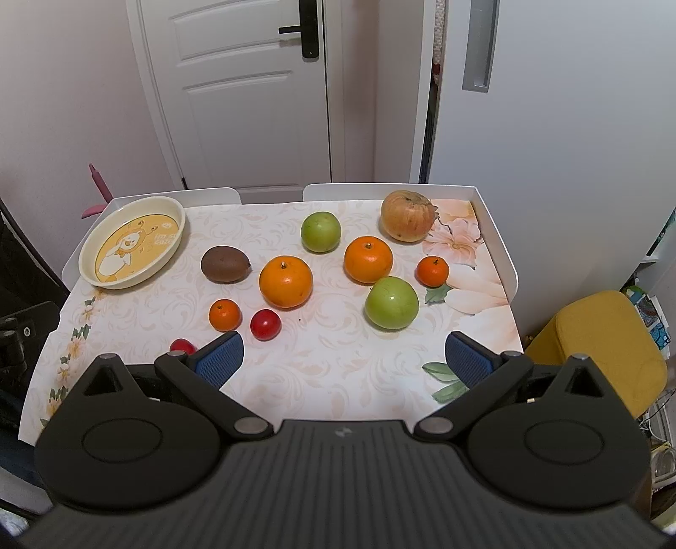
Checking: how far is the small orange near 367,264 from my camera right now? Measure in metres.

About 0.357 m.

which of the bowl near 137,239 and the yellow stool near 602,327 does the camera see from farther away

My answer is the yellow stool.

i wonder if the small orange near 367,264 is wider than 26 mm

Yes

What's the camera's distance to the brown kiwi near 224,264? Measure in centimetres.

36.6 cm, roughly.

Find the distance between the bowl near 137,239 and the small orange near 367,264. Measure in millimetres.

Roughly 375 mm.

